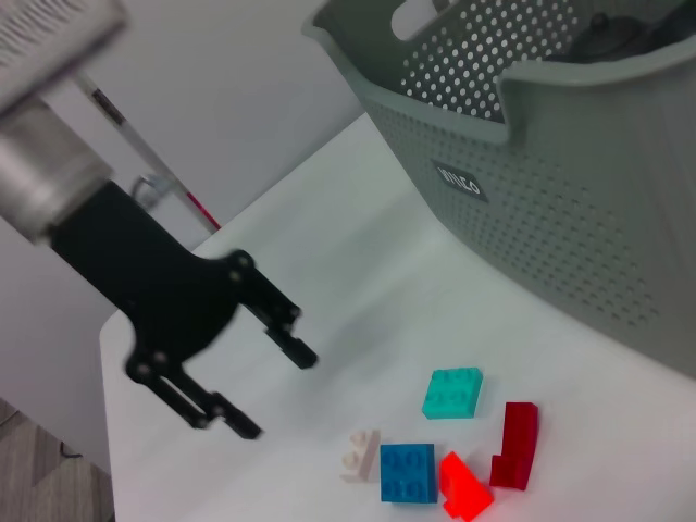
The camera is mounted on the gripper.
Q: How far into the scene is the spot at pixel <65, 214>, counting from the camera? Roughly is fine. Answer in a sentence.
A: I'd estimate 345 mm.
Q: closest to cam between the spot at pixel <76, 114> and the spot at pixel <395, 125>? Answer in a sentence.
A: The spot at pixel <395, 125> sits closer.
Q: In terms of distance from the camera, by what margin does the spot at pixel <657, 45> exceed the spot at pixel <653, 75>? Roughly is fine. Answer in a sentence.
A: The spot at pixel <657, 45> is 272 mm farther back.
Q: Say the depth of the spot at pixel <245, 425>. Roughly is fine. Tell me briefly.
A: Somewhere near 396 mm.
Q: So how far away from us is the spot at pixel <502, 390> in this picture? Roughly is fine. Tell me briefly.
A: 390 mm or so.
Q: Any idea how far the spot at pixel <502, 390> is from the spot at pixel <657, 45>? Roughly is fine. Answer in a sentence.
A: My estimate is 272 mm.
